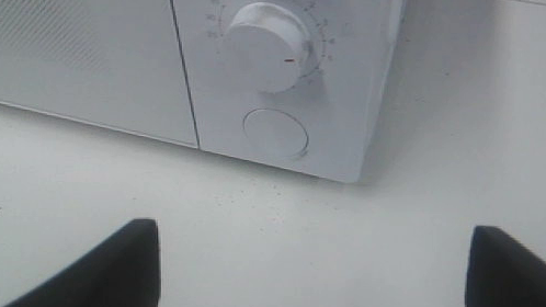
Operator: Estimate the left/right move needed to align the gripper with the round button. Use cm. No need to be exact.
Robot: left: 2 centimeters
Operator: how far in front of the tool tip is the round button, along the approach
Use cm. No need to be exact.
Robot: roughly 16 centimeters
